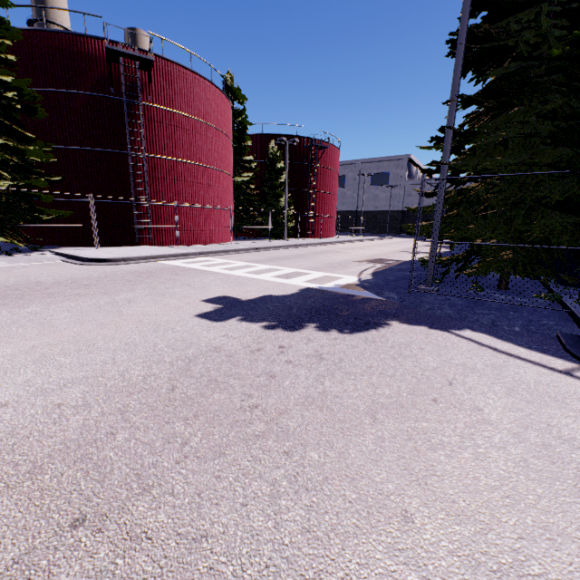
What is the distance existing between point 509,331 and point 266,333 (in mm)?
4807

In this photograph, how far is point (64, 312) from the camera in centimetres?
619

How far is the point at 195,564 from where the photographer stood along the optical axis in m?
1.71

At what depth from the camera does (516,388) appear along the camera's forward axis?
3.69 m

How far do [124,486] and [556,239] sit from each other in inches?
363

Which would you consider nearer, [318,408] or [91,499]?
[91,499]

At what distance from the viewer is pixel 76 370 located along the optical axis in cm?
384

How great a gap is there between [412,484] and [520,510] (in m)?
0.72

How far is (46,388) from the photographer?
11.2ft

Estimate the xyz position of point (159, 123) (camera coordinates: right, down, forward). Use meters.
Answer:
(-8.75, -11.19, 19.52)

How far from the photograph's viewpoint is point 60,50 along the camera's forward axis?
1677cm

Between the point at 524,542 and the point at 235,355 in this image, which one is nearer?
the point at 524,542

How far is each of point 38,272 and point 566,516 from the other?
14.2 meters

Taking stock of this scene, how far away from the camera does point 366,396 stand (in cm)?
343

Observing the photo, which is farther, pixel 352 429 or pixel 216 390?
pixel 216 390

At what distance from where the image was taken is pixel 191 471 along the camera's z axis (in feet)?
7.66

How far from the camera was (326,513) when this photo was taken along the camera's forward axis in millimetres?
2027

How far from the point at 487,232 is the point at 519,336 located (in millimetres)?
3568

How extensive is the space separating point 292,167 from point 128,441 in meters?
37.0

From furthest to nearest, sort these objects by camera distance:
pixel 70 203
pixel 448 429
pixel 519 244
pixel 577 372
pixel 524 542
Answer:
1. pixel 70 203
2. pixel 519 244
3. pixel 577 372
4. pixel 448 429
5. pixel 524 542

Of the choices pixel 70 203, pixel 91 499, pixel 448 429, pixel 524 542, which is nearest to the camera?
pixel 524 542

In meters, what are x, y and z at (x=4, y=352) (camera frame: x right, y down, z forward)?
(-4.21, 0.93, 4.27)

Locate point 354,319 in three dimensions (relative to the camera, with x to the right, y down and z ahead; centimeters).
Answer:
(139, 63, 622)
